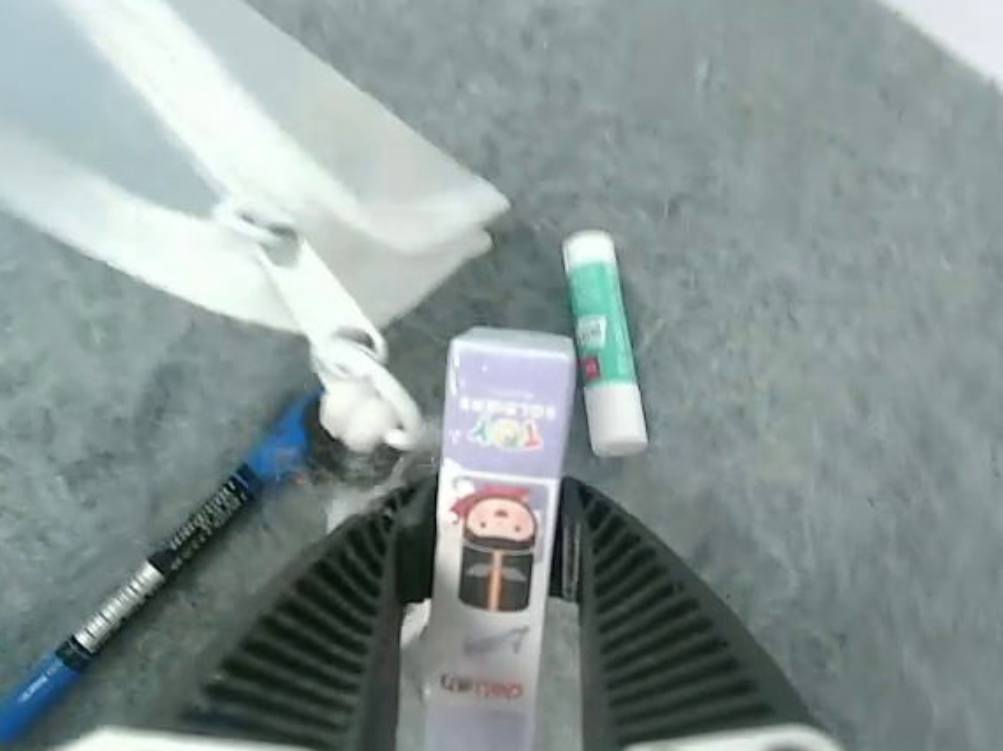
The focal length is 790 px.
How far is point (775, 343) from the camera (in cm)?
31.1
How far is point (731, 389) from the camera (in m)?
0.301
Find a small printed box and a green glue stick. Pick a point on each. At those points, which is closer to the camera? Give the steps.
Small printed box: at (509, 412), depth ~ 11.8 cm
Green glue stick: at (602, 363), depth ~ 28.4 cm
Comparison: 11.8 < 28.4
Closer to the camera: small printed box
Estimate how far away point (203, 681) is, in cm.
8.4
